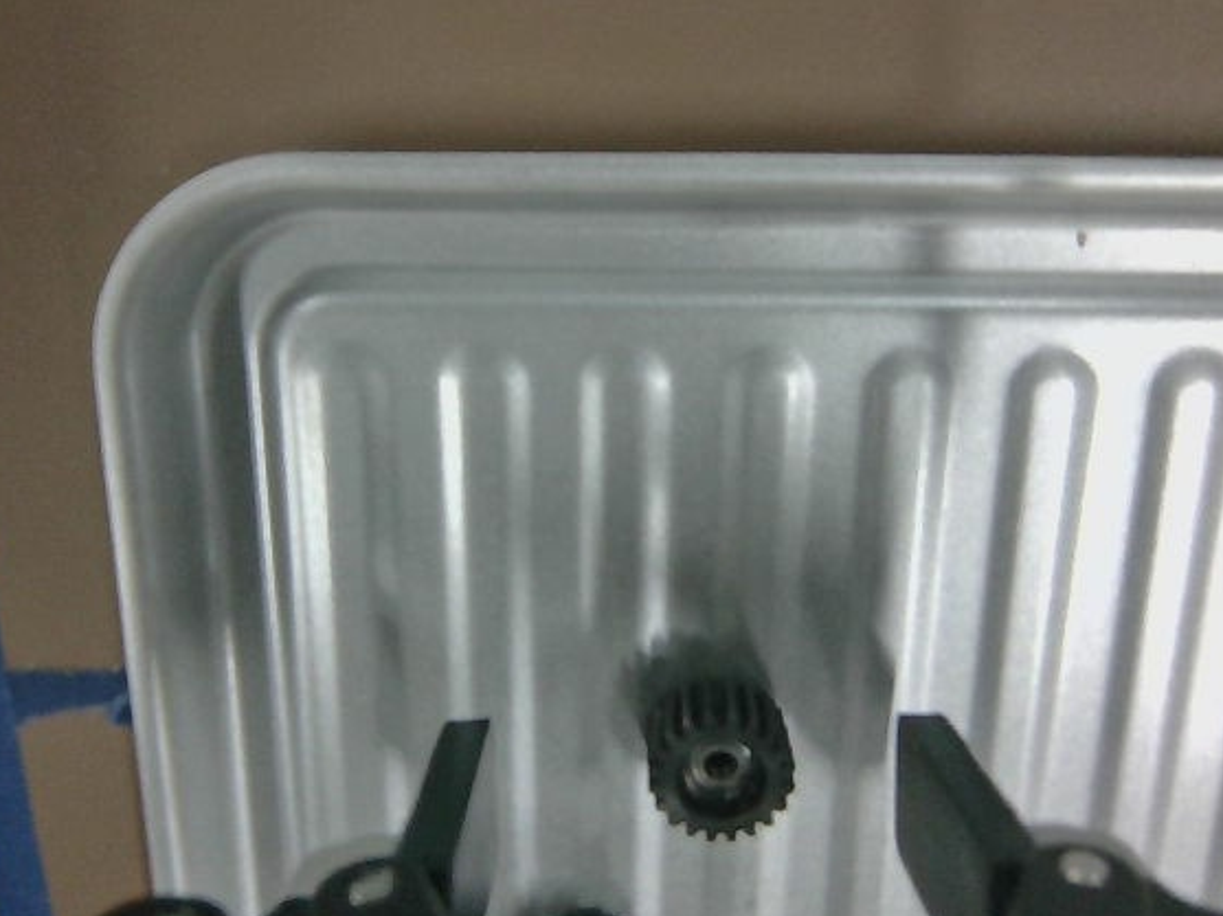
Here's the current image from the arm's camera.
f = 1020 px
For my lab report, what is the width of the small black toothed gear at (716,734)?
about 2.1 cm
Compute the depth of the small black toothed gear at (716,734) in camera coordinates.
about 14.5 cm
